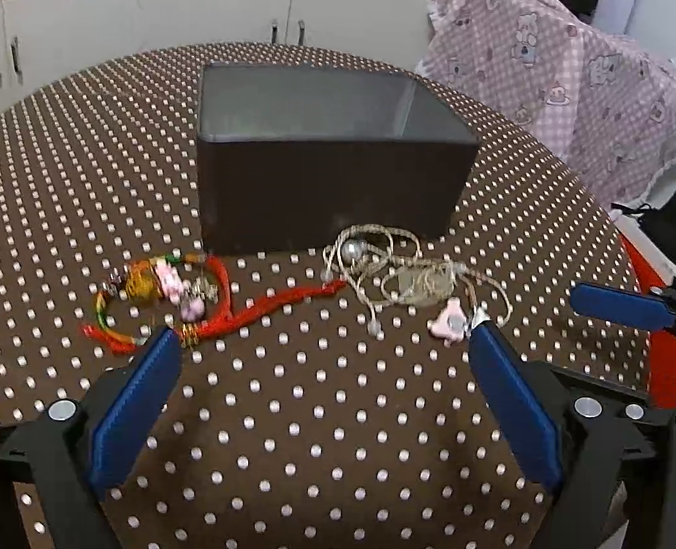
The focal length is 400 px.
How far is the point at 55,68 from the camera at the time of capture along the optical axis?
0.707 m

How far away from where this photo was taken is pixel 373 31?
916 millimetres

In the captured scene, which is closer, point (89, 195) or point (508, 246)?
point (89, 195)

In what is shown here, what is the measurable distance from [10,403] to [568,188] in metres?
0.415

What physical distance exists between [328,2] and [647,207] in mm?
1097

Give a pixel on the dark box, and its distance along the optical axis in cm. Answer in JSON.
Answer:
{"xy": [333, 158], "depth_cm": 16.9}

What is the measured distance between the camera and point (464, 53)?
93.6cm

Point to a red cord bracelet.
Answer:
(169, 295)

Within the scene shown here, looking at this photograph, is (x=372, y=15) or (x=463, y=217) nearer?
(x=463, y=217)

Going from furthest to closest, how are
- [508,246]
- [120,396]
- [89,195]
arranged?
1. [508,246]
2. [89,195]
3. [120,396]

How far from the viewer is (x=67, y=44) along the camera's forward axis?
67.8 cm

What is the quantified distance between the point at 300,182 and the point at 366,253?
6.1 cm

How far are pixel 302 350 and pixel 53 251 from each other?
0.143 meters

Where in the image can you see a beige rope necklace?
(403, 273)

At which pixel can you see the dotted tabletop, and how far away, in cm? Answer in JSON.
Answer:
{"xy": [296, 466], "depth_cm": 13.5}

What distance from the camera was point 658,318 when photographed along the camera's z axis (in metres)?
0.149

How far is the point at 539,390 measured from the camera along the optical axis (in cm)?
8.1

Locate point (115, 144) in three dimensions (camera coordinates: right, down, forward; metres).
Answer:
(-0.161, -0.090, 0.244)

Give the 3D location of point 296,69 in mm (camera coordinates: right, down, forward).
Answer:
(-25, -123, 217)

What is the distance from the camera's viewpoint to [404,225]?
0.217 m

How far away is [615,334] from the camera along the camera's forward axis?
0.206 m
